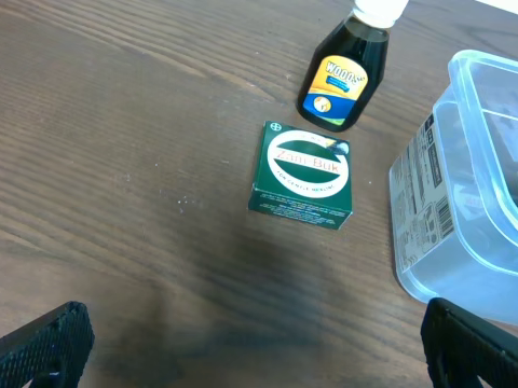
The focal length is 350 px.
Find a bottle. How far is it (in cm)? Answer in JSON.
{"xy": [343, 79], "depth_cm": 25.2}
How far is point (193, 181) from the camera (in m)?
0.239
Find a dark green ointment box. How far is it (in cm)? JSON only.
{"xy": [302, 179], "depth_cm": 22.5}
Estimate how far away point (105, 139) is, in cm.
24.4
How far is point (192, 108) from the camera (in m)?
0.276
